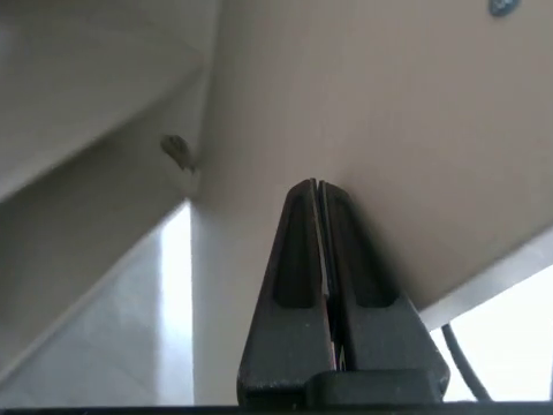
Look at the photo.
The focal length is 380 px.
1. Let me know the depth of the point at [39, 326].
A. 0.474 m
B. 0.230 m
A
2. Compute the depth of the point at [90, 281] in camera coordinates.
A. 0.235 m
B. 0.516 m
B
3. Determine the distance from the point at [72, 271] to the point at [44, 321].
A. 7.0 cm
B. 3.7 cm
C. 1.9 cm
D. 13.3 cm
A
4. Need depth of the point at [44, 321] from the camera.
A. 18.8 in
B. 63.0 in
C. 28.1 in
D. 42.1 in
A
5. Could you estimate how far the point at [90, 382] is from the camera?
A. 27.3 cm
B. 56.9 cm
B
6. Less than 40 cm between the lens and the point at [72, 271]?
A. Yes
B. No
B
